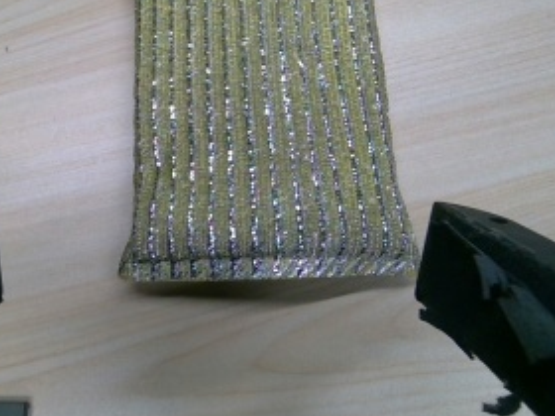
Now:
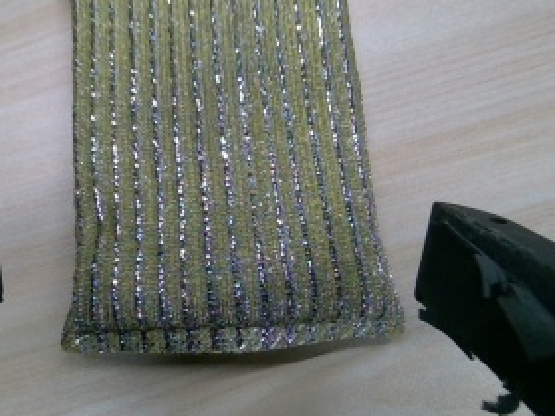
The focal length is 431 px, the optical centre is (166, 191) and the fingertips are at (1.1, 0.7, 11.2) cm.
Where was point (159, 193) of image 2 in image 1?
[210, 143]
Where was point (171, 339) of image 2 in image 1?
[216, 268]
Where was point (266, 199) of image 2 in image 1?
[303, 149]
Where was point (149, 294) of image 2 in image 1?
[200, 226]
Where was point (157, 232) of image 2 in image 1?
[208, 175]
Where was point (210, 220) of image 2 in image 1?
[254, 164]
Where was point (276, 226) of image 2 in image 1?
[311, 172]
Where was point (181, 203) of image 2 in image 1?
[229, 151]
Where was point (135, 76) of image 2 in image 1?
[191, 49]
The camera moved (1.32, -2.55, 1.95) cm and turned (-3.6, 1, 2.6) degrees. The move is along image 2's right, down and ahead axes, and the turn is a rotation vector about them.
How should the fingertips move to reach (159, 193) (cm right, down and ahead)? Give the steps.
Same point in image 1: (210, 143)
Lens distortion: small
Without the rotation = (210, 143) rotated by (3.6, -1, -2.6) degrees = (200, 114)
Shift in y = 114 - 193 = -79 px
Pixels from centre = 114 - 191 = -77 px
Depth = (focal length * move down - pixels from centre * move ahead) / shift = (431 * (-2.55) - (-77) * 1.95) / (-79) = (-1099.05 - (-150.15)) / (-79) = -948.9 / (-79) = 12.0 cm
Right of the camera = (x - centre x) * depth / focal length = (159 - 166) * 12.0 / 431 = -0.2 cm
Down from the camera = (y - centre y) * depth / focal length = (193 - 191) * 12.0 / 431 = 0.1 cm
From the fingertips = (right, down, depth) - fingertips = (-0.2, 0.1, 12.0) - (1.1, 0.7, 11.2) = (-1.3, -0.6, 0.8) cm
Between the fingers? maybe
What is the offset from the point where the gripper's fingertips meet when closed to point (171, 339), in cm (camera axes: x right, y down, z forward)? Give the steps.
Same point in image 1: (216, 268)
Lens distortion: small
Without the rotation = (216, 268) rotated by (3.6, -1, -2.6) degrees = (211, 238)
Shift in y = 238 - 339 = -101 px
Pixels from centre = 238 - 191 = 47 px
Depth = (focal length * move down - pixels from centre * move ahead) / shift = (431 * (-2.55) - 47 * 1.95) / (-101) = (-1099.05 - 91.65) / (-101) = -1190.7 / (-101) = 11.8 cm
Right of the camera = (x - centre x) * depth / focal length = (171 - 166) * 11.8 / 431 = 0.1 cm
Down from the camera = (y - centre y) * depth / focal length = (339 - 191) * 11.8 / 431 = 4.1 cm
From the fingertips = (right, down, depth) - fingertips = (0.1, 4.1, 11.8) - (1.1, 0.7, 11.2) = (-1.0, 3.4, 0.6) cm
Between the fingers? no
